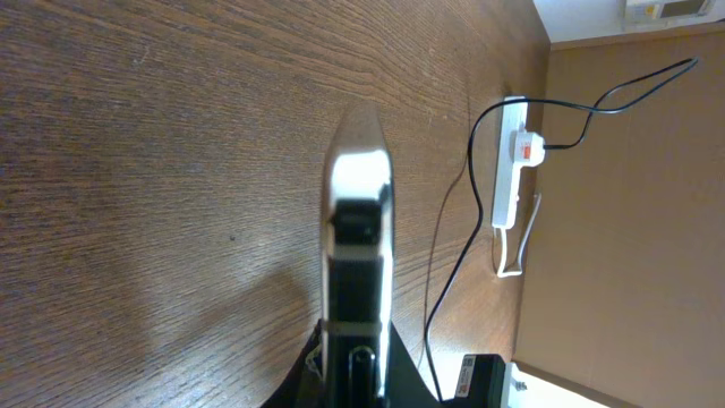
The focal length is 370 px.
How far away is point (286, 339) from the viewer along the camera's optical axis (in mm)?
215

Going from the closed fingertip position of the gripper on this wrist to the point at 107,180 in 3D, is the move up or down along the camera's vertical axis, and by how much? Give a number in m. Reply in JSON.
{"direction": "up", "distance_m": 0.042}

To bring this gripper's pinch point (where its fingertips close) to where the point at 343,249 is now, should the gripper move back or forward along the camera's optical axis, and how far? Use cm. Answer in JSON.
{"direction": "back", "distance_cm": 3.3}

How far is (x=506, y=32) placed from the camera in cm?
53.3

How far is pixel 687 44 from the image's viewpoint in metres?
0.710

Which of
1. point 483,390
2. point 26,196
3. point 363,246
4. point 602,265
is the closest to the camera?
point 363,246

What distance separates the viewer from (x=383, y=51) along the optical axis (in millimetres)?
266

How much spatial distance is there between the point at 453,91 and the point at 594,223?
611 mm

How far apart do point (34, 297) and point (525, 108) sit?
0.611m

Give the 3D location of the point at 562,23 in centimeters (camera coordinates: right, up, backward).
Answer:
(40.1, 36.5, -73.2)

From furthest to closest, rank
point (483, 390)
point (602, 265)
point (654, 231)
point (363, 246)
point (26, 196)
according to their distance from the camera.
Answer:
point (602, 265)
point (654, 231)
point (483, 390)
point (26, 196)
point (363, 246)

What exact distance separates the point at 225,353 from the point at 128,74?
0.130m

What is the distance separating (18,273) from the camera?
112 millimetres

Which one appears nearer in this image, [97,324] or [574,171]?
[97,324]

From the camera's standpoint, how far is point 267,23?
0.179m

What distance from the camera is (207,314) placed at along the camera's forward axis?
0.554ft

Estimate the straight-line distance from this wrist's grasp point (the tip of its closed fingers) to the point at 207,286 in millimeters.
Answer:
100

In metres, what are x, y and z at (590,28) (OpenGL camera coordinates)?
(0.468, 0.362, -0.748)

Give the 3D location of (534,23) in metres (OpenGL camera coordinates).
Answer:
(0.316, 0.336, -0.674)

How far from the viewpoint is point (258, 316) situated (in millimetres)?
195

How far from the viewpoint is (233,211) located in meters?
0.174

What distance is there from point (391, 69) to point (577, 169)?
2.324ft

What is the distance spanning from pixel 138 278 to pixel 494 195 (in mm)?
527

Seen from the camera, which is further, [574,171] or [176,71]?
[574,171]

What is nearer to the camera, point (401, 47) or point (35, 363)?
point (35, 363)

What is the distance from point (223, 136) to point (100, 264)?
0.070 m

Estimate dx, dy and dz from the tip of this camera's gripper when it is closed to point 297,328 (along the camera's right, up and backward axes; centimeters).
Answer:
(-3.9, -4.1, -12.7)
